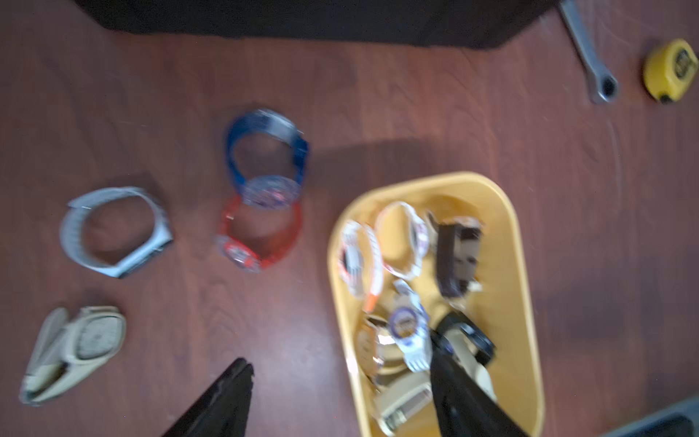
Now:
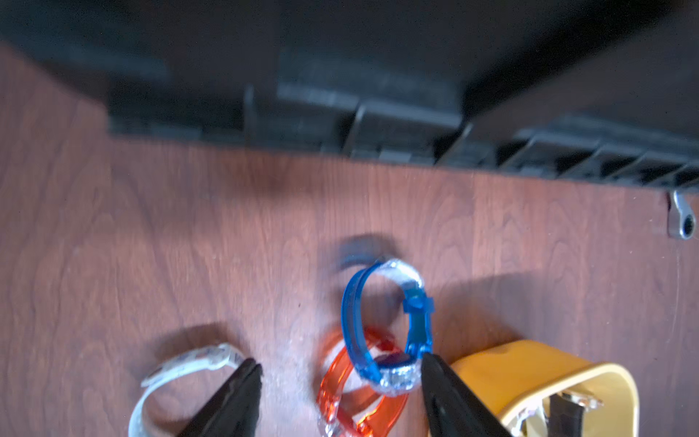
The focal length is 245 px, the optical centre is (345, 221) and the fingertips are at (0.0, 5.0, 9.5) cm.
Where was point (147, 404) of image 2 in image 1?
[83, 235]
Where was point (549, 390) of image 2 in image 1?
[404, 189]
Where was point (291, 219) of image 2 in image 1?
[184, 94]
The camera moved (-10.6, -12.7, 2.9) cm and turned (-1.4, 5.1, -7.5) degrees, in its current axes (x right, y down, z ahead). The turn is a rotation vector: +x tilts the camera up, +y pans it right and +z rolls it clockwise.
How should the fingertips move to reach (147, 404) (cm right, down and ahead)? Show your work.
Match in image 1: (83, 235)
Lens distortion: small
Corrected for the turn = (83, 235) rotated by (1.4, -5.1, 7.5) degrees = (32, 191)
Disparity in y = 191 - 404 = -213 px
Pixels from centre = 191 - 221 = -30 px
Depth = (focal length * move down - pixels from centre * move ahead) / disparity = (245 * (-12.7) - (-30) * 2.9) / (-213) = (-3111.5 - (-87)) / (-213) = -3024.5 / (-213) = 14.2 cm
Right of the camera: about -11.5 cm
Down from the camera: about 10.0 cm
From the fingertips = (right, down, depth) - fingertips = (-11.5, 10.0, 14.2) - (0.0, 5.0, 9.5) = (-11.5, 5.0, 4.7) cm
Would closing now pinch that exact spot? no
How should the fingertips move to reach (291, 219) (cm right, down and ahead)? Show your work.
Match in image 1: (184, 94)
Lens distortion: small
Corrected for the turn = (184, 94) rotated by (1.4, -5.1, 7.5) degrees = (168, 55)
Disparity in y = 55 - 219 = -164 px
Pixels from centre = 55 - 221 = -166 px
Depth = (focal length * move down - pixels from centre * move ahead) / disparity = (245 * (-12.7) - (-166) * 2.9) / (-164) = (-3111.5 - (-481.4)) / (-164) = -2630.1 / (-164) = 16.0 cm
Right of the camera = (x - centre x) * depth / focal length = (291 - 345) * 16.0 / 245 = -3.5 cm
Down from the camera = (y - centre y) * depth / focal length = (219 - 221) * 16.0 / 245 = -0.1 cm
From the fingertips = (right, down, depth) - fingertips = (-3.5, -0.1, 16.0) - (0.0, 5.0, 9.5) = (-3.5, -5.1, 6.5) cm
Would closing now pinch that exact spot? no
